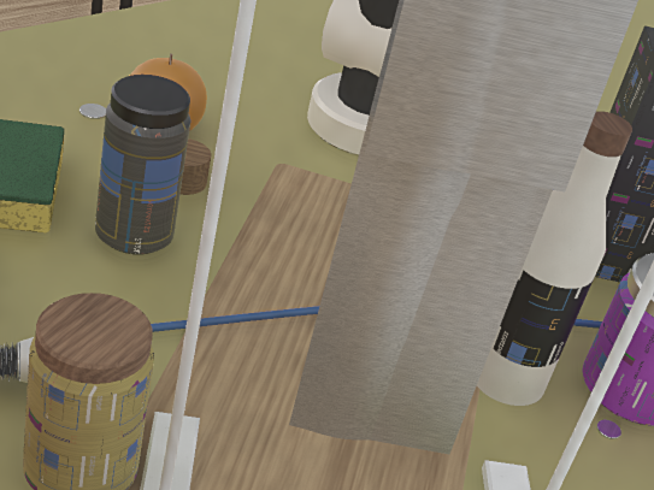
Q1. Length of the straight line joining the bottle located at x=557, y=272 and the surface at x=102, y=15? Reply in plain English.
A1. That's roughly 0.663 metres.

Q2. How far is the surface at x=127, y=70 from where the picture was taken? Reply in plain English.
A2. Its depth is about 1.122 metres.

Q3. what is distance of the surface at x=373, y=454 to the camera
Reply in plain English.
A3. I'd say 0.760 metres.

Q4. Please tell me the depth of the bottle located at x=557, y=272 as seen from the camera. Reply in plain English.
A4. Its depth is about 0.757 metres.

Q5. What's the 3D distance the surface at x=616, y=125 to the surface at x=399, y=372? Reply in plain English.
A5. Somewhere around 0.232 metres.

